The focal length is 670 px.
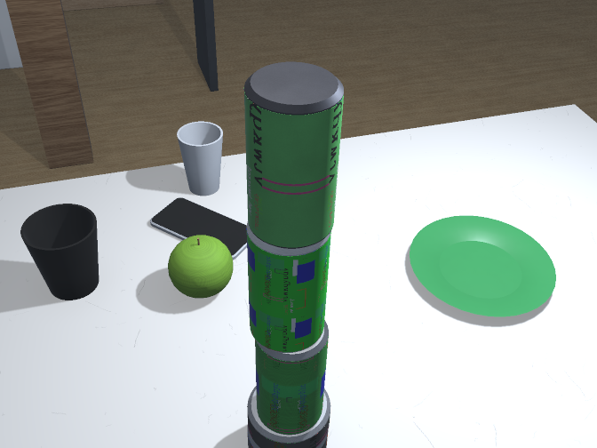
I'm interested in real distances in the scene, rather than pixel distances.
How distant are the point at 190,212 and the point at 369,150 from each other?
34.1 cm

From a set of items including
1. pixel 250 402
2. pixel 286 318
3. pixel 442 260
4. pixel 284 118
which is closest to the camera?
pixel 284 118

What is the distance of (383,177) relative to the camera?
1103 millimetres

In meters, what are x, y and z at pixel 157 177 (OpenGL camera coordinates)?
(-0.225, 0.075, -1.085)

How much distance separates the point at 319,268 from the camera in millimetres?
523

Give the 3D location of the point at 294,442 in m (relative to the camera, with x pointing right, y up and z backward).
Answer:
(-0.004, -0.212, -0.654)

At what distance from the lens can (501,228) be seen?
989 millimetres

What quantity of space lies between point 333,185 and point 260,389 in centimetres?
24.3

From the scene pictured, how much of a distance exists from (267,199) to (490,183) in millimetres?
717

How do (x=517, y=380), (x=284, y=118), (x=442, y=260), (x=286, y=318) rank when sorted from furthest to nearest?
1. (x=442, y=260)
2. (x=517, y=380)
3. (x=286, y=318)
4. (x=284, y=118)

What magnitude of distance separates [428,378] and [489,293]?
0.563 ft

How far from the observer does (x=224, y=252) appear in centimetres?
86.0

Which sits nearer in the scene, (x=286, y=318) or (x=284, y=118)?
(x=284, y=118)

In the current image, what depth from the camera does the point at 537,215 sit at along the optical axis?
103.7 centimetres

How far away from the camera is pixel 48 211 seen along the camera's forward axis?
0.866m

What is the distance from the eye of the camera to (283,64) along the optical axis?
46.1 centimetres

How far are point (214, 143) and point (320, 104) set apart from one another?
58.2cm

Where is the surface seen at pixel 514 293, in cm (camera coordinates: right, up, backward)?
(29.4, -9.5, -89.8)

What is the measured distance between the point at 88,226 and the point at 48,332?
0.139 metres

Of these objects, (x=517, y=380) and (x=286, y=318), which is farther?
(x=517, y=380)

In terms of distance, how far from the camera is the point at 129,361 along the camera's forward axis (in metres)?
0.807

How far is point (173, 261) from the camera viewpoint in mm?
850
